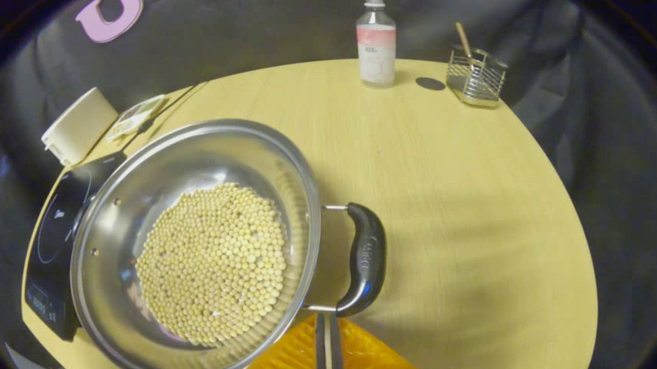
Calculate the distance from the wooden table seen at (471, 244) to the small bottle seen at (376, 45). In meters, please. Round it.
Roughly 0.33 meters.

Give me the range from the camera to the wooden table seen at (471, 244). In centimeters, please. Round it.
20 centimeters or so.

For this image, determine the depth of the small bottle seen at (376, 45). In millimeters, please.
Close to 315 millimeters.

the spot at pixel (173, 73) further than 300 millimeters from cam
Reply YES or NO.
YES.

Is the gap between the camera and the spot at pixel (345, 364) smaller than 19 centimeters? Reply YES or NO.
YES.

